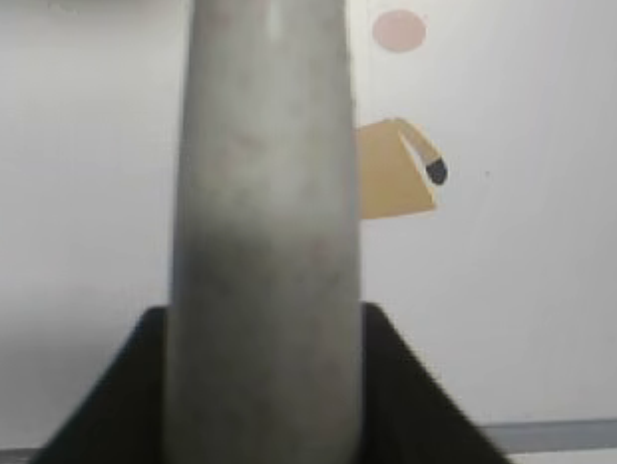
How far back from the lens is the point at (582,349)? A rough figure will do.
approximately 26 cm

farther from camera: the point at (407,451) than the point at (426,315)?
no

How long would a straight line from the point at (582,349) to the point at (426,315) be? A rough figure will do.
approximately 4 cm

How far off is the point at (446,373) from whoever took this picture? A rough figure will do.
approximately 25 cm

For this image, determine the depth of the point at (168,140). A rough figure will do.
approximately 24 cm

